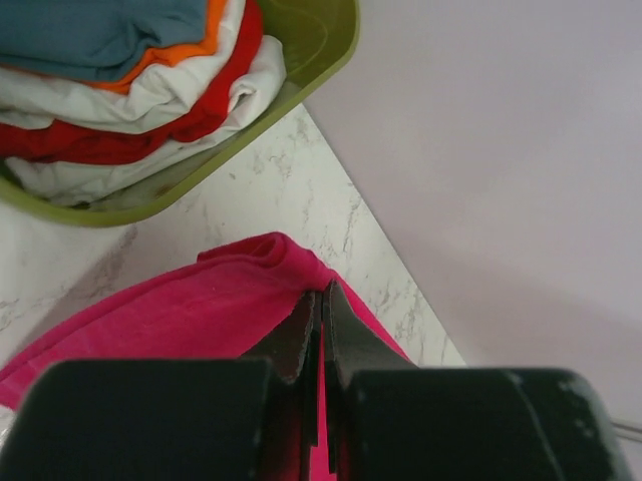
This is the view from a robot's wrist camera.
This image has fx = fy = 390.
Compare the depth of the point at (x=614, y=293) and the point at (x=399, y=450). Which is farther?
That would be the point at (x=614, y=293).
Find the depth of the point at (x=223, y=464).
2.9 centimetres.
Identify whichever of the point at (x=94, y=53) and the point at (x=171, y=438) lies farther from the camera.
Farther: the point at (x=94, y=53)
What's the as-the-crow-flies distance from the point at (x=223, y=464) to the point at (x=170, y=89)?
Estimated: 30.4 centimetres.
